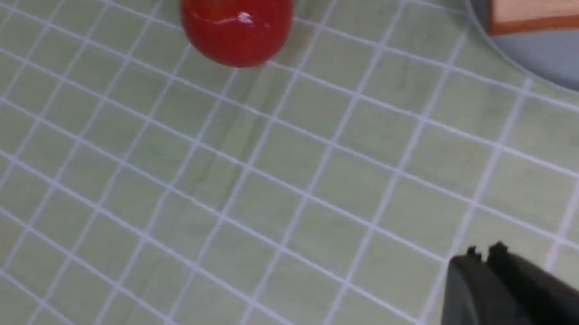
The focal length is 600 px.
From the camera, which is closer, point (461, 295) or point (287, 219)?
point (461, 295)

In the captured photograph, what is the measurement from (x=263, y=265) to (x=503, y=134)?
0.572 ft

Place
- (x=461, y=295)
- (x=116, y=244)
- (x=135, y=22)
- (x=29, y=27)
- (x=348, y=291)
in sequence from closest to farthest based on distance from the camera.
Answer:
1. (x=461, y=295)
2. (x=348, y=291)
3. (x=116, y=244)
4. (x=135, y=22)
5. (x=29, y=27)

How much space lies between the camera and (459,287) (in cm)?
10.1

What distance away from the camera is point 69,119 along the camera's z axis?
48.7cm

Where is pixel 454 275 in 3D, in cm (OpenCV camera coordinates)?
(2.8, 1.9, 10.6)

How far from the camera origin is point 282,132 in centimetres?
42.8

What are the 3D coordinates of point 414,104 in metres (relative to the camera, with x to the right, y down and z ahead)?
(0.083, -0.039, 0.407)

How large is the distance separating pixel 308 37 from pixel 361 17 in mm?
41

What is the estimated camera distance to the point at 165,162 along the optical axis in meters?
0.448

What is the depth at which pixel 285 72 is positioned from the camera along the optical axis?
0.443 metres

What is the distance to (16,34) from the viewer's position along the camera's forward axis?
1.767 ft

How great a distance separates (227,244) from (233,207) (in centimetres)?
2.6

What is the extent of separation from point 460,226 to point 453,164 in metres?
0.040

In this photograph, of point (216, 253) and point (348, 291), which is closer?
point (348, 291)

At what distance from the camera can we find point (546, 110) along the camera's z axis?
0.383 m

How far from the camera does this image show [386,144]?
0.404 metres

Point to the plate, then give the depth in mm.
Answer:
(574,59), 385 mm
